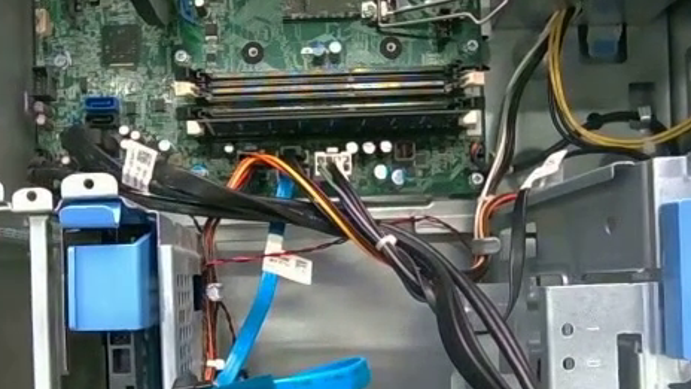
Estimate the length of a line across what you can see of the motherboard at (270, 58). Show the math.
Actual size ≈ 24.4 cm
Endpoints: (36, 58), (486, 58)
Size in pixels = 486 − 36 = 450 px
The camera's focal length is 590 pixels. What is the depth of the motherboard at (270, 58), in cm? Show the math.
Depth = focal length × actual size ÷ size in pixels = 590 × 24.4 ÷ 450 = 32.0 cm
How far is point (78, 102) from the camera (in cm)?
32.1
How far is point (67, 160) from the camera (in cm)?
31.0
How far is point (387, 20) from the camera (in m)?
0.317
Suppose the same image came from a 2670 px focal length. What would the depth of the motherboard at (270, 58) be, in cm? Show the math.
Depth = focal length × actual size ÷ size in pixels = 2670 × 24.4 ÷ 450 = 144.8 cm
